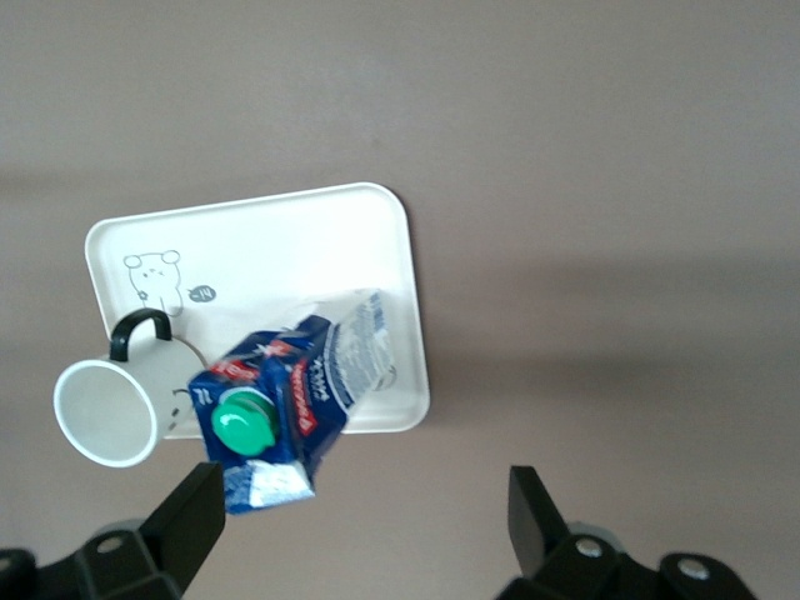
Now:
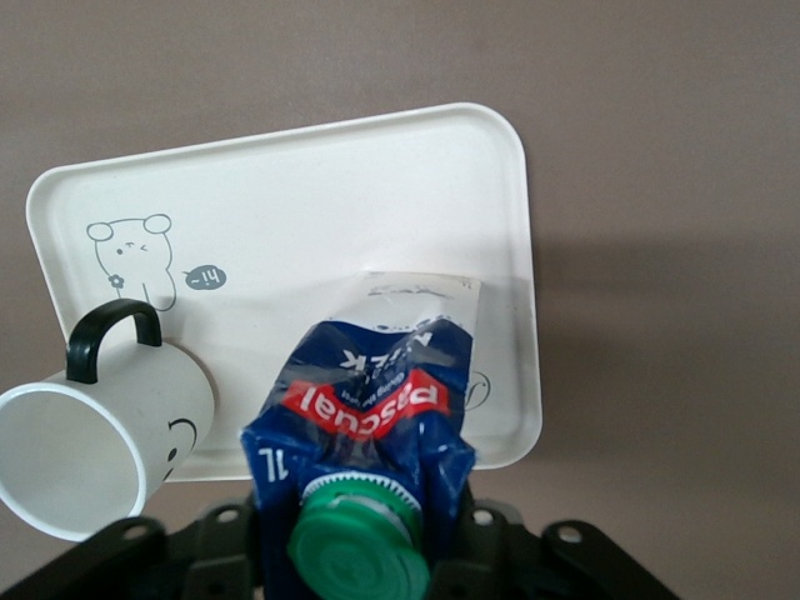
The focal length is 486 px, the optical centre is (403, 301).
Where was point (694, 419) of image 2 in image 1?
[536, 398]
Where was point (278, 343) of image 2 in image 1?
hidden
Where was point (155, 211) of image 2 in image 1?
[169, 249]
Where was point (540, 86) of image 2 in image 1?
[417, 171]
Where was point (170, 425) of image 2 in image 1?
[174, 393]
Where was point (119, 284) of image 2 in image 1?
[144, 297]
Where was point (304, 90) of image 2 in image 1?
[266, 171]
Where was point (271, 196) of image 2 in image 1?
[245, 240]
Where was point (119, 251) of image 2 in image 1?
[145, 275]
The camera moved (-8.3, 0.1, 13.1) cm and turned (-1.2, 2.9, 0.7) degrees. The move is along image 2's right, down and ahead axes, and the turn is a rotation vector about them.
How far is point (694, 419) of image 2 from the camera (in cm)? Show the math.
Same point in image 1: (536, 398)
Lens distortion: small
Corrected for the turn = (536, 398) rotated by (1.2, -2.9, -0.7) degrees = (511, 385)
Parallax in x = 511 - 694 = -183 px
Pixels from centre = 511 - 403 = 108 px
Depth = (focal length * move right - pixels from centre * move ahead) / parallax = (486 * (-8.3) - 108 * 13.1) / (-183) = (-4033.8 - 1414.8) / (-183) = -5448.6 / (-183) = 29.8 cm
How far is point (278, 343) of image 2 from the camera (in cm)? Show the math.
Same point in image 1: hidden, so can't triangulate
Depth by eye ~ 31.4 cm
